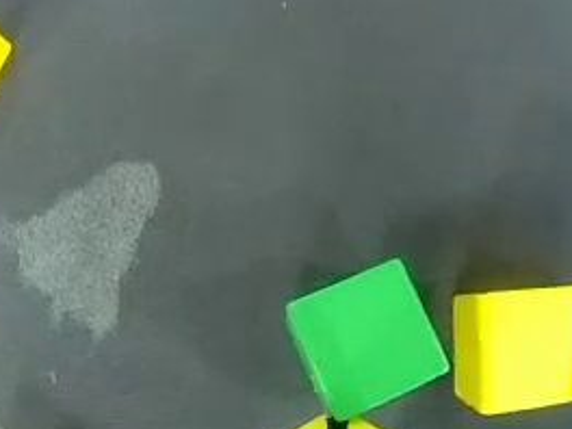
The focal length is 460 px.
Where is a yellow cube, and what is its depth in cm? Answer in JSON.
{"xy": [521, 336], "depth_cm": 10.3}
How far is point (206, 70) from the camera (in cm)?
13.9
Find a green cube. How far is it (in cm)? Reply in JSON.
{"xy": [367, 341], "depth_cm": 10.1}
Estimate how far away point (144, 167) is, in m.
0.14
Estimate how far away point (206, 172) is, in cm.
13.5
